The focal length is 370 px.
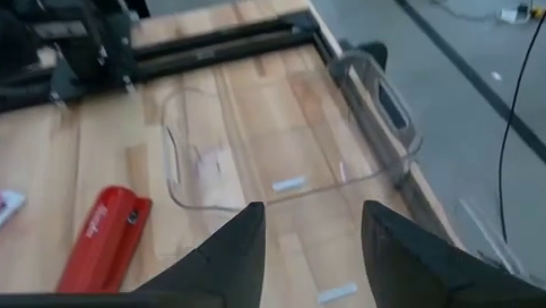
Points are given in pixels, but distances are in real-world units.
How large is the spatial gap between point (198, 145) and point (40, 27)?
0.224 meters

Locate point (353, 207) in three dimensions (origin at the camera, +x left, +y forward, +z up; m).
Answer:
(-0.095, 0.433, -0.064)

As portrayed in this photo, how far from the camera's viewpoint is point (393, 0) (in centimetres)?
222.3

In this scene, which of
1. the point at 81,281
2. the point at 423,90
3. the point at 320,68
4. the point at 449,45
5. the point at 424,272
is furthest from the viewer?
the point at 449,45

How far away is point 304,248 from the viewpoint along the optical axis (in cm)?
40.6

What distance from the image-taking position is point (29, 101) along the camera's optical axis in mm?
577

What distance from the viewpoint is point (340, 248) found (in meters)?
0.403

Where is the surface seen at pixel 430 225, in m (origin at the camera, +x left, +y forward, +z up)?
(-0.174, 0.398, -0.079)

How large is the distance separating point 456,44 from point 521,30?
15.72 inches

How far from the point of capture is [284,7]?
2.292 feet

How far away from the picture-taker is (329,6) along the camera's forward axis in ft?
7.358

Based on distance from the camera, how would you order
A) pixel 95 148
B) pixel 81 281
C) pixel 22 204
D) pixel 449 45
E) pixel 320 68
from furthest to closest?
pixel 449 45
pixel 320 68
pixel 95 148
pixel 22 204
pixel 81 281

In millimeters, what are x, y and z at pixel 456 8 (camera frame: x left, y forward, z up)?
(-1082, 2124, 857)

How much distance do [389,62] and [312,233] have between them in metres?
1.657

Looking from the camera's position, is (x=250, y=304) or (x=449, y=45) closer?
(x=250, y=304)

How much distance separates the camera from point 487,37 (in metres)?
1.939

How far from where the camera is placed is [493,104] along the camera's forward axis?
1637 millimetres

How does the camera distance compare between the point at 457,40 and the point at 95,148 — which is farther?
the point at 457,40

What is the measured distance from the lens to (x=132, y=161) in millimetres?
502

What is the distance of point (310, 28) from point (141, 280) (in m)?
0.470

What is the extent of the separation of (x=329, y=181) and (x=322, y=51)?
25.0cm

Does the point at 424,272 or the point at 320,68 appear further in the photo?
the point at 320,68

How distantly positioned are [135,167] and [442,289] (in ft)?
1.582
